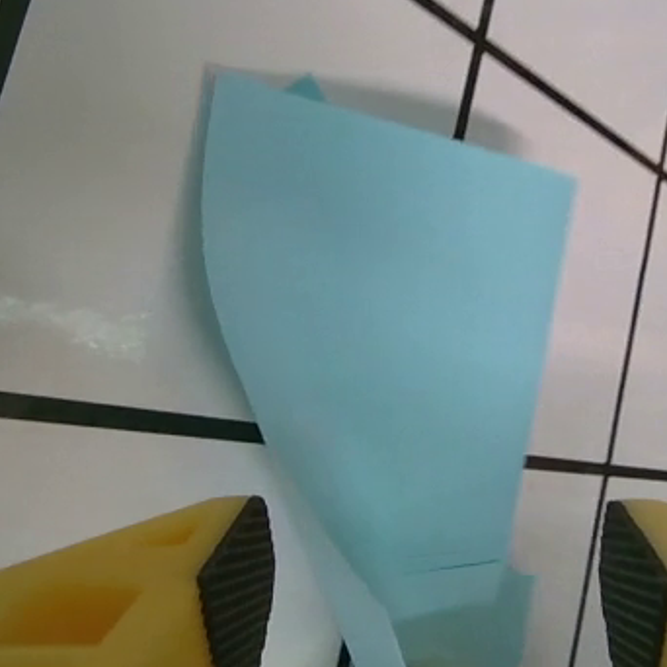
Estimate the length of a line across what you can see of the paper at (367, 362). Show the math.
True size ≈ 11.0 cm
Edge pixels: (339, 627), (393, 124)
Size in pixels = √((393 - 339)² + (627 - 124)²) = 506 px
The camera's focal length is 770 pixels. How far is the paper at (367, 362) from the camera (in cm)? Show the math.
Depth = focal length × true size / size in pixels = 770 × 11.0 / 506 = 16.7 cm
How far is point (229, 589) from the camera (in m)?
0.080
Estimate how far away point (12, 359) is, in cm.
11.7
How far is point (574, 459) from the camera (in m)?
0.234
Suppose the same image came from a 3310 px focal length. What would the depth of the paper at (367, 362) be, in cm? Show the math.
Depth = focal length × true size / size in pixels = 3310 × 11.0 / 506 = 72.0 cm
